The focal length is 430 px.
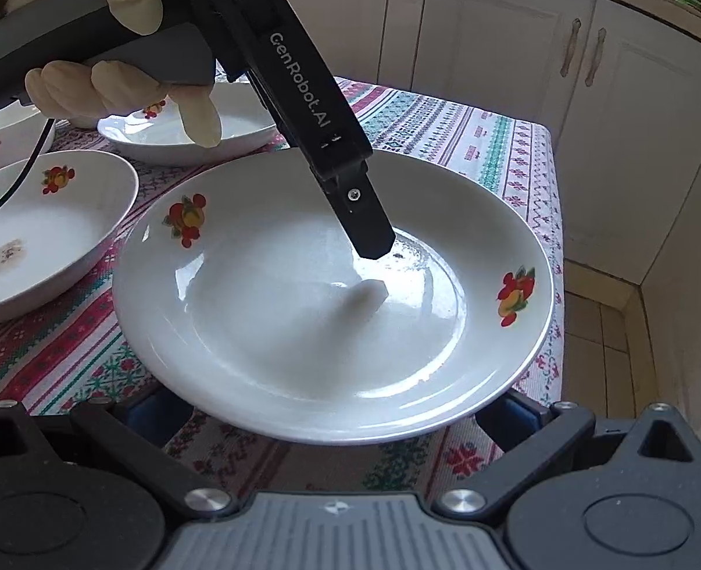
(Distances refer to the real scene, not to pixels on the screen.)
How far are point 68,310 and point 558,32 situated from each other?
999 mm

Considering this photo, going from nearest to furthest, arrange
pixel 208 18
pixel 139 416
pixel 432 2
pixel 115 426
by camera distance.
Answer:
pixel 115 426
pixel 139 416
pixel 208 18
pixel 432 2

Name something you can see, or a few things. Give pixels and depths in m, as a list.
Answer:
- stained fruit plate (14, 248): 0.219 m
- patterned tablecloth (3, 369): 0.155 m

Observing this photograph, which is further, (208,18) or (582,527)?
(208,18)

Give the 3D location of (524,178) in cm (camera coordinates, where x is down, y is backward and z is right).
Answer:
(-9.3, -35.2, 15.4)

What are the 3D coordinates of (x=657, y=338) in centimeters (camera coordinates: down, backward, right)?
(12.9, -83.1, 72.8)

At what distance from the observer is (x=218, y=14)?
126 millimetres

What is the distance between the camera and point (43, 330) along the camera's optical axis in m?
0.178

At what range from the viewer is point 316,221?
0.214 meters

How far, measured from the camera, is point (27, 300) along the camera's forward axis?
16.0cm

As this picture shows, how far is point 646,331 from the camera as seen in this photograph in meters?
0.900

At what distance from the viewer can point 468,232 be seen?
0.644ft

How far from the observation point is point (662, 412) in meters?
0.076

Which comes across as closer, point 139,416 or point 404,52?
point 139,416

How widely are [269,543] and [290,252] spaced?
0.521 ft

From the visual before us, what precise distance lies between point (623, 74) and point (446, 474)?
0.979 metres

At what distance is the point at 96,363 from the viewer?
172 mm

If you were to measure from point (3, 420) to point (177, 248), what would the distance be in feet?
0.388
